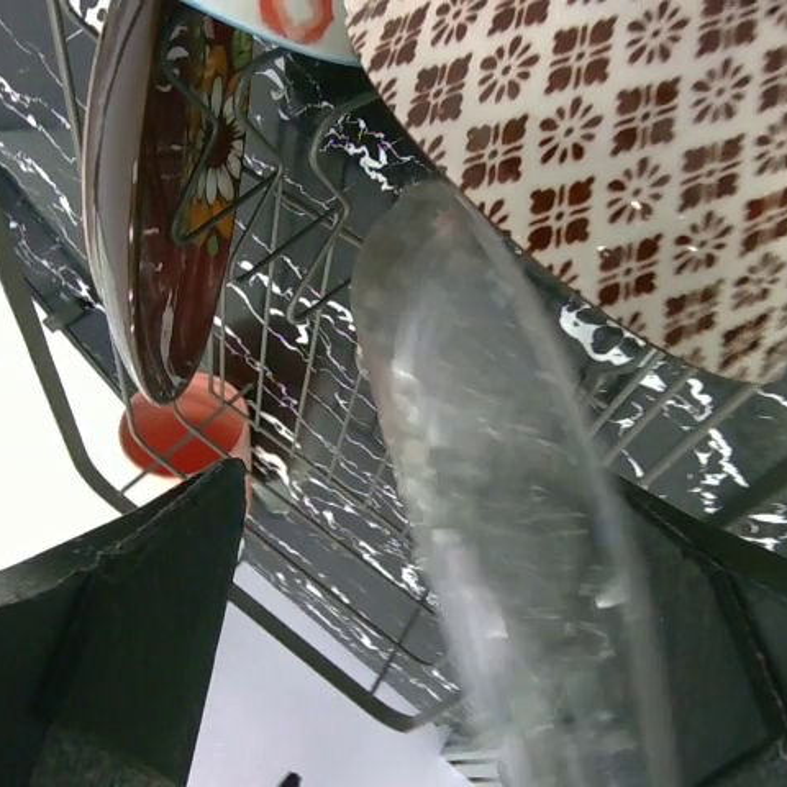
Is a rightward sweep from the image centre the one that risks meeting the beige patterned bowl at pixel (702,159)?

Yes

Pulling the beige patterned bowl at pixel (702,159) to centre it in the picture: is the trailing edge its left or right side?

Right

